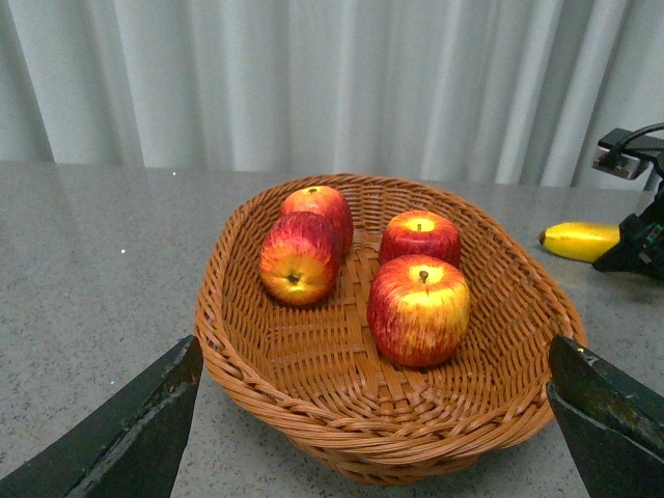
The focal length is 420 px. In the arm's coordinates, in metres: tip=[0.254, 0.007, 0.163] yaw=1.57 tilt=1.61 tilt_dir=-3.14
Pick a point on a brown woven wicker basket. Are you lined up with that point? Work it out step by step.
Brown woven wicker basket: pixel (425, 409)
Going straight down, the gripper lands: below the image
Offset right in the image ≈ 0.052 m
Offset up in the image ≈ 0.098 m
Image right, in the arm's axes = (cos(yaw), sin(yaw)) = (cos(1.57), sin(1.57)) = (0.001, 1.000)
Image up, in the arm's axes = (-sin(yaw), cos(yaw)) = (-1.000, 0.001)
Move = offset right × image right + offset up × image up = 0.052 × (0.001, 1.000) + 0.098 × (-1.000, 0.001) = (-0.098, 0.052) m
New position = tip + move = (0.254, 0.007) + (-0.098, 0.052) = (0.156, 0.059) m
Distance to move = √((-0.098)² + 0.052²) = 0.111 m
Lined up (within 0.02 m)? 0.111 ≥ 0.02, so no
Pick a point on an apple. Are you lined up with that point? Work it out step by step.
Apple: pixel (418, 305)
Going straight down, the gripper lands: below the image
Offset right in the image ≈ 0.046 m
Offset up in the image ≈ 0.129 m
Image right, in the arm's axes = (cos(yaw), sin(yaw)) = (cos(1.57), sin(1.57)) = (0.001, 1.000)
Image up, in the arm's axes = (-sin(yaw), cos(yaw)) = (-1.000, 0.001)
Move = offset right × image right + offset up × image up = 0.046 × (0.001, 1.000) + 0.129 × (-1.000, 0.001) = (-0.129, 0.046) m
New position = tip + move = (0.254, 0.007) + (-0.129, 0.046) = (0.125, 0.053) m
Distance to move = √((-0.129)² + 0.046²) = 0.137 m
Lined up (within 0.02 m)? 0.137 ≥ 0.02, so no
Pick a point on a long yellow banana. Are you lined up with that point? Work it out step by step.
Long yellow banana: pixel (579, 241)
Going straight down, the gripper lands: below the image
Offset right in the image ≈ 0.265 m
Offset up in the image ≈ 0.322 m
Image right, in the arm's axes = (cos(yaw), sin(yaw)) = (cos(1.57), sin(1.57)) = (0.001, 1.000)
Image up, in the arm's axes = (-sin(yaw), cos(yaw)) = (-1.000, 0.001)
Move = offset right × image right + offset up × image up = 0.265 × (0.001, 1.000) + 0.322 × (-1.000, 0.001) = (-0.322, 0.265) m
New position = tip + move = (0.254, 0.007) + (-0.322, 0.265) = (-0.068, 0.272) m
Distance to move = √((-0.322)² + 0.265²) = 0.417 m
Lined up (within 0.02 m)? 0.417 ≥ 0.02, so no
